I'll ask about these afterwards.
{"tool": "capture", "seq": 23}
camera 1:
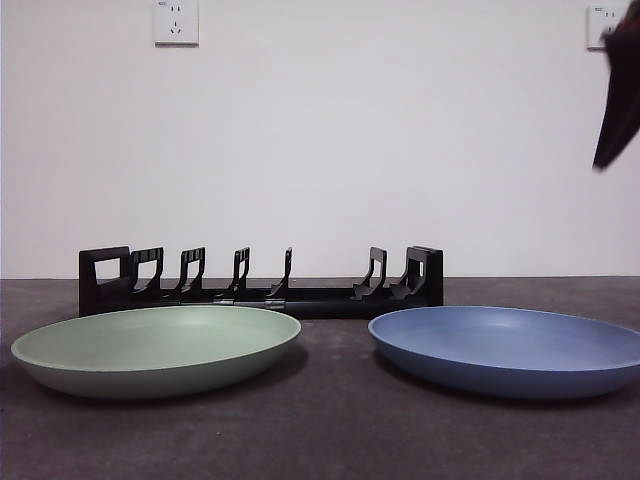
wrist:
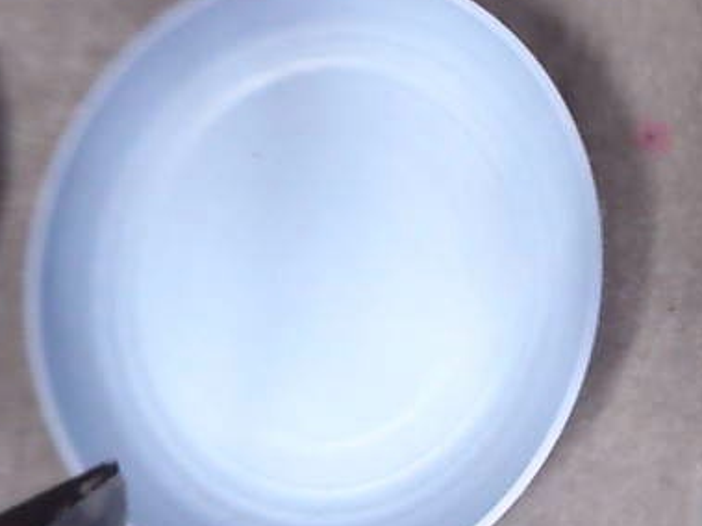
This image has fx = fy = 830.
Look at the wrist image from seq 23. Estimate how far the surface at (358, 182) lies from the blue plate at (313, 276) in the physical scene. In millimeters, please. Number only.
35
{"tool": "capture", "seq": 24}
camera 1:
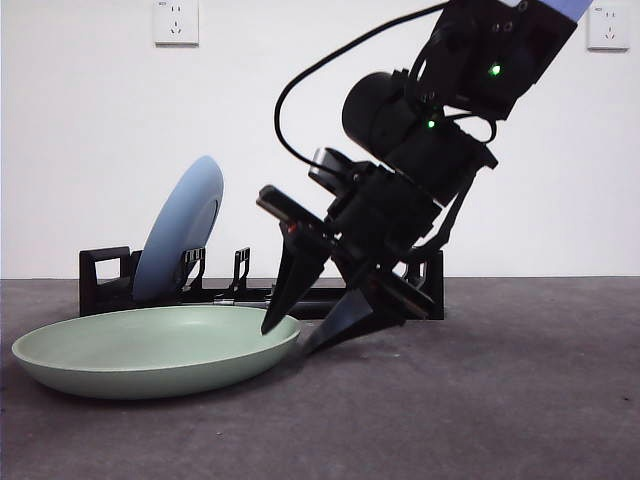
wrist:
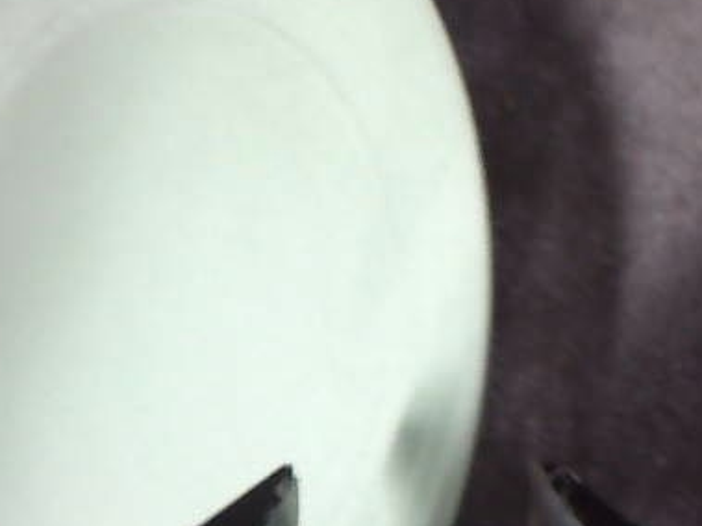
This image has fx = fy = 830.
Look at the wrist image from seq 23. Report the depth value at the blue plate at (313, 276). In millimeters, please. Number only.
286
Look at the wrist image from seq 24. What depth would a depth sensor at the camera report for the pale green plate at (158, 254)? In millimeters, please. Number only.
184
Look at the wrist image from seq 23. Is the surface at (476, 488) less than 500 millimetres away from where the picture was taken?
Yes
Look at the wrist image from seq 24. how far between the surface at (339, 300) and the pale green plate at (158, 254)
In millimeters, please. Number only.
50
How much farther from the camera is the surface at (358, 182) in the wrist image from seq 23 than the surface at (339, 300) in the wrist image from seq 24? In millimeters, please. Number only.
130
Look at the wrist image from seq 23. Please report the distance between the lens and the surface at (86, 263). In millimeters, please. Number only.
324
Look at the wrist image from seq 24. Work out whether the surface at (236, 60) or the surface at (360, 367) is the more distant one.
surface at (236, 60)
